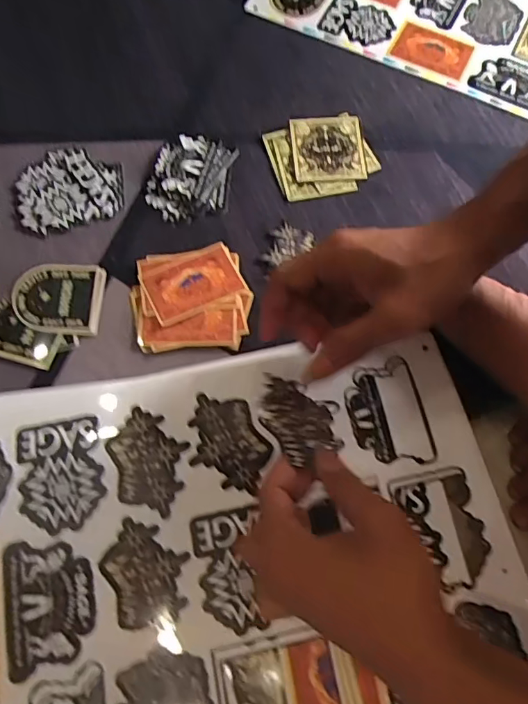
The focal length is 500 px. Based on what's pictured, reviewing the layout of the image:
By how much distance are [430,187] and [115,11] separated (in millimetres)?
367

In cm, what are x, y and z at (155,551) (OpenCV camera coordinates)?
(-7.2, 13.3, 33.1)

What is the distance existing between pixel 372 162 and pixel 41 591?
44.2cm

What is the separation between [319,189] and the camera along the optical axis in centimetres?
46.7

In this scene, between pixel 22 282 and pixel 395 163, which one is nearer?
pixel 22 282

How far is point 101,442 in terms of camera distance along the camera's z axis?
0.351 meters

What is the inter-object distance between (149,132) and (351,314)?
0.967 feet

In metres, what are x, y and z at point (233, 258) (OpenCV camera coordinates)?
(-0.027, -0.082, 0.438)

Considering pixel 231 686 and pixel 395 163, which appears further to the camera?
pixel 395 163

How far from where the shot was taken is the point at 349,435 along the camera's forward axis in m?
0.360

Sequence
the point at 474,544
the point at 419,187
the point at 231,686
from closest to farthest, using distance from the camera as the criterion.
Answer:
the point at 231,686 < the point at 474,544 < the point at 419,187

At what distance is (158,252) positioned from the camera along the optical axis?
44.0 centimetres

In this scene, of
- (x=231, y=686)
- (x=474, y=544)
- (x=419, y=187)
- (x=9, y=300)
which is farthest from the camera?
(x=419, y=187)

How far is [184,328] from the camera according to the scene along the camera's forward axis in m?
0.412

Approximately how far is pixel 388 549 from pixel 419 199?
33.4cm

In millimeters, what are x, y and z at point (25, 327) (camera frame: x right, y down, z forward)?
(-197, -20, 412)

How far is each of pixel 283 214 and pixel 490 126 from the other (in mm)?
231

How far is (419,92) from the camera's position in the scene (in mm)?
506

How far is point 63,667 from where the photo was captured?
12.13 inches

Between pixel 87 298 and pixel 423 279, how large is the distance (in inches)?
11.02

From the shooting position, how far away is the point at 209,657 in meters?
0.314

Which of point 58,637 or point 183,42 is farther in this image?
point 183,42

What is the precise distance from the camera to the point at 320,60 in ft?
1.702
